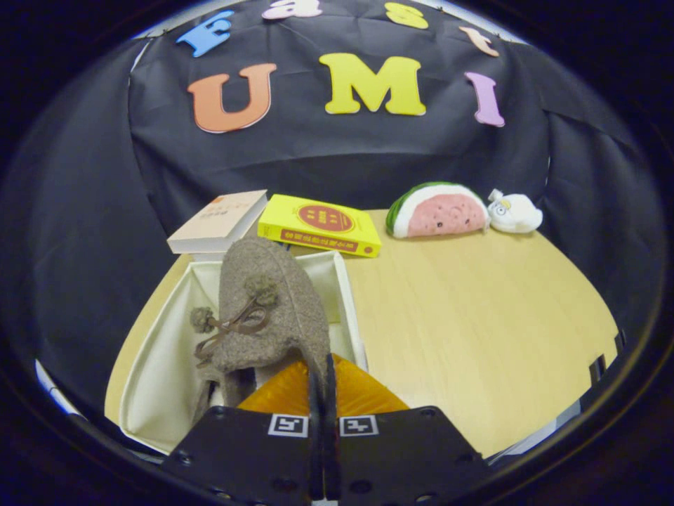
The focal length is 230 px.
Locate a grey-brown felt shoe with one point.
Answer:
[272,308]

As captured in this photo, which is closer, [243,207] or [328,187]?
[243,207]

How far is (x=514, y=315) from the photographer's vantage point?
0.31 m

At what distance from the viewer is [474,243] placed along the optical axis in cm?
51.6

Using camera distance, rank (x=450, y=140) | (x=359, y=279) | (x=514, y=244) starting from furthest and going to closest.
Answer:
(x=450, y=140) > (x=514, y=244) > (x=359, y=279)

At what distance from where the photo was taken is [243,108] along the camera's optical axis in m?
0.58

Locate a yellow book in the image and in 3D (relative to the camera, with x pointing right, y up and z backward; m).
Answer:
(319,225), at (-0.036, 0.065, -0.471)

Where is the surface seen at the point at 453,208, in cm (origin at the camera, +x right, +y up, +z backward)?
(28.9, 12.8, -50.1)

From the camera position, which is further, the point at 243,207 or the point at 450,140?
the point at 450,140

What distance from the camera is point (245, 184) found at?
74.0 cm

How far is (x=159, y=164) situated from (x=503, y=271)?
1199 mm

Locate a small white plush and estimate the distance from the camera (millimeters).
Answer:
(514, 213), 501 millimeters

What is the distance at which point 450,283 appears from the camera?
1.326 ft

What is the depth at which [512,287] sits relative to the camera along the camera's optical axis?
36.9 centimetres

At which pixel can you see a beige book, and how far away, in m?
(220, 221), 0.447 m

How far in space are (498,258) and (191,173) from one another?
103.5cm

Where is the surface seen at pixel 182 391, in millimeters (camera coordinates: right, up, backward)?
(-167, -173, -153)

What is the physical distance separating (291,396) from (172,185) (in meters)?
0.96

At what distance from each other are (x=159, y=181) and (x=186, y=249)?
57.7 centimetres

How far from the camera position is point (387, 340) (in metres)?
0.30

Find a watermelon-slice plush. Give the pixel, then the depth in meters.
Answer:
(437, 210), 0.500 meters

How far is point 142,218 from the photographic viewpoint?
646mm

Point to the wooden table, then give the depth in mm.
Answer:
[479, 330], 298 mm
